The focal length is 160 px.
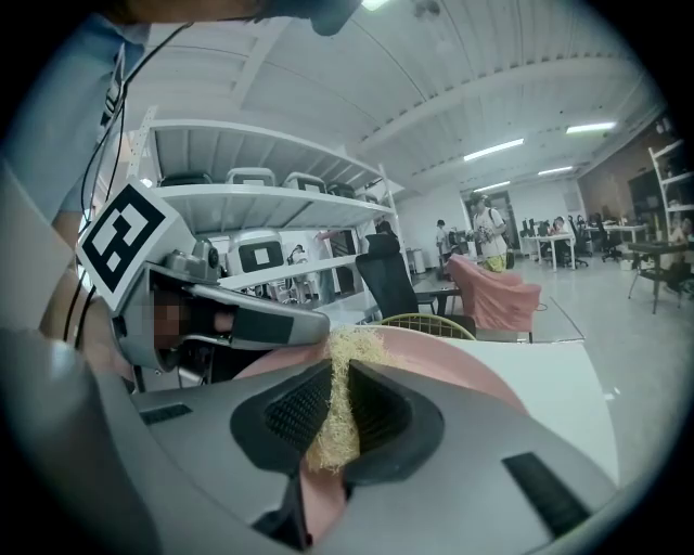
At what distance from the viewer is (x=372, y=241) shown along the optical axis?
42.54 inches

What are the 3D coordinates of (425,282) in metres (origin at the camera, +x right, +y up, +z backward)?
(2.206, -0.021, -4.064)

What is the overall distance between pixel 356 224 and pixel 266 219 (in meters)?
1.16

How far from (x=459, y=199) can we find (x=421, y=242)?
1769 millimetres

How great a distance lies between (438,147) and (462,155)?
85.9 centimetres

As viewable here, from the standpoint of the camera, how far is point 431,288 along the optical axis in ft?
11.24

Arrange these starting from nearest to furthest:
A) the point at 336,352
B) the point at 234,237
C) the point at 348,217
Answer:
the point at 336,352
the point at 234,237
the point at 348,217

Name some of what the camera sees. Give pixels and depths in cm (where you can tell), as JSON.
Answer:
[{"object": "sponge", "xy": [350, 349], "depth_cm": 11.7}, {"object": "plate", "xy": [454, 368]}]

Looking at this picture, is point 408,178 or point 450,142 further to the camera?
point 408,178

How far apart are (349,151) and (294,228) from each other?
1.67 metres

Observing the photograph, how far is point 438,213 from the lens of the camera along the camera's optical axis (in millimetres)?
4432

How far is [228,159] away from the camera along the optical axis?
0.84 m

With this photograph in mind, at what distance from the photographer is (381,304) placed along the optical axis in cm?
100.8

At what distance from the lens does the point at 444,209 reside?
4.32 metres

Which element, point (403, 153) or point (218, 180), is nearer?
point (218, 180)

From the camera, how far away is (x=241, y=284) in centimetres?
63.1

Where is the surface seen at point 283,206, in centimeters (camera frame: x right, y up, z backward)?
(-38.2, 49.3, -98.9)

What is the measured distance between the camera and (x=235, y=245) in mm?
769
